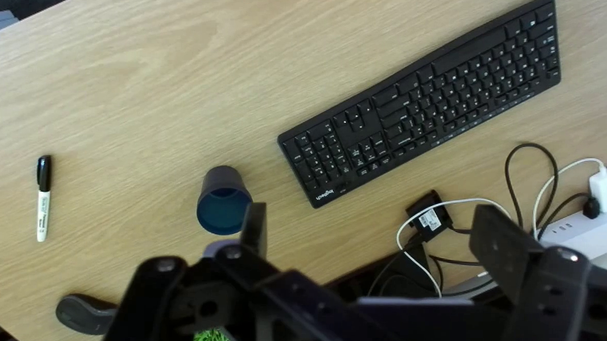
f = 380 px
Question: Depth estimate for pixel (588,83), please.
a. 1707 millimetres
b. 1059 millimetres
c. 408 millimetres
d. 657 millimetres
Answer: d

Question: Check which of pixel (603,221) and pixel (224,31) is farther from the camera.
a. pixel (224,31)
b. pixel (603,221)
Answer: b

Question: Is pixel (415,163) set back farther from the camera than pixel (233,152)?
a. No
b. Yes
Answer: b

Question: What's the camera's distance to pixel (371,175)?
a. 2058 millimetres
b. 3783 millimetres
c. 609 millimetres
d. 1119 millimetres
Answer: c

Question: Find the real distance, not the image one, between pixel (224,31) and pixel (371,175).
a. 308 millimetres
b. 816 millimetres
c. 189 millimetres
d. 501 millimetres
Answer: a

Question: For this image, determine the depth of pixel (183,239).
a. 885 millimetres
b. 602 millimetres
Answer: b

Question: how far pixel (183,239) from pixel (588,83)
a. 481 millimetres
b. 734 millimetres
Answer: b

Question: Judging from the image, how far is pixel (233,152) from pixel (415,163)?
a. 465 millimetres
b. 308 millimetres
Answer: b

